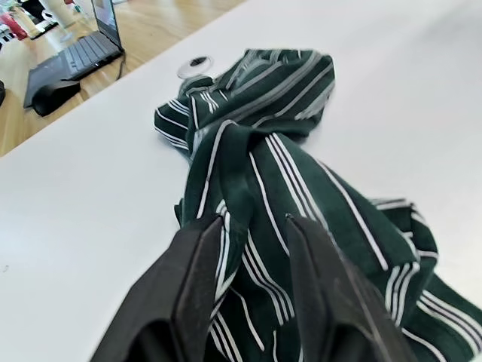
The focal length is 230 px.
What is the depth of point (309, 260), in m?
0.067
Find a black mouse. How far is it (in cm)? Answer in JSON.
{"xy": [54, 94], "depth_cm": 43.0}
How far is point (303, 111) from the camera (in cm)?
20.8
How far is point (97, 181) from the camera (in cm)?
25.4
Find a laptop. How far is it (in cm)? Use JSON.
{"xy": [94, 50], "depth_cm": 52.0}
